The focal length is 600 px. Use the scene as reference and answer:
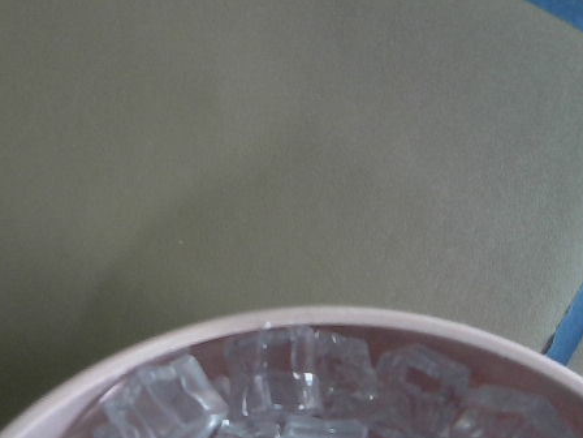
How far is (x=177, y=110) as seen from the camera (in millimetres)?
220

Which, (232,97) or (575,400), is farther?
(232,97)

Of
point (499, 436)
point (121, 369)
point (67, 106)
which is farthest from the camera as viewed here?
point (67, 106)

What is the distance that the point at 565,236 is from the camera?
0.230m

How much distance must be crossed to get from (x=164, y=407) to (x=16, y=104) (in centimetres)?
12.8

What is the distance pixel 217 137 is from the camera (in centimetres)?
22.1

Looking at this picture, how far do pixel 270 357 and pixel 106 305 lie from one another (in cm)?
8.1

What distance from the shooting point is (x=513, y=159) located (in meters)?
0.228

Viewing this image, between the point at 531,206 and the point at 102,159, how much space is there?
0.524 feet

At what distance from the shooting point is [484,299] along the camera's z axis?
22.8 cm

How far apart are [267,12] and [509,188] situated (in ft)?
0.360

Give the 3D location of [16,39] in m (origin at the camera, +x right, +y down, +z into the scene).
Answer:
(-0.099, -0.065, 0.216)

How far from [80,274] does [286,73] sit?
0.106 metres

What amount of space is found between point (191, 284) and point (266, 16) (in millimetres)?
101

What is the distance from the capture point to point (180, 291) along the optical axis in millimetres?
221

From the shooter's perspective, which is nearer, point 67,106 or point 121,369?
point 121,369

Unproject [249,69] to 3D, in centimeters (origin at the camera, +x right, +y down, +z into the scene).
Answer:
(-1.6, -5.4, 22.1)

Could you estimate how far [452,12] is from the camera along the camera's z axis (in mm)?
225

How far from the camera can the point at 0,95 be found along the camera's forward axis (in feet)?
0.708

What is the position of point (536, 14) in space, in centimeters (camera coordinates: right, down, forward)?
(8.9, -7.4, 22.7)

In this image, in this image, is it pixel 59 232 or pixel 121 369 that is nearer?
pixel 121 369

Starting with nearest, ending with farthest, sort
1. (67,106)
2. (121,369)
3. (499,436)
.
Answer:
1. (121,369)
2. (499,436)
3. (67,106)

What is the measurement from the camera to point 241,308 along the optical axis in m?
0.223
